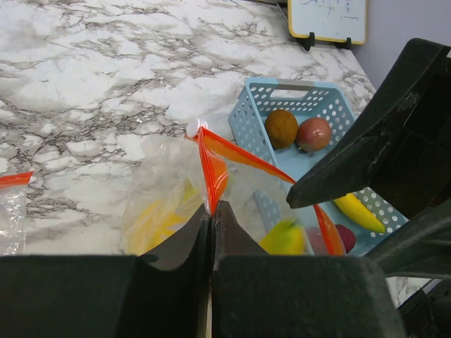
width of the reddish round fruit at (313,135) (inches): 2
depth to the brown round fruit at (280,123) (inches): 18
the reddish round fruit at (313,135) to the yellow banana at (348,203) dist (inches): 5
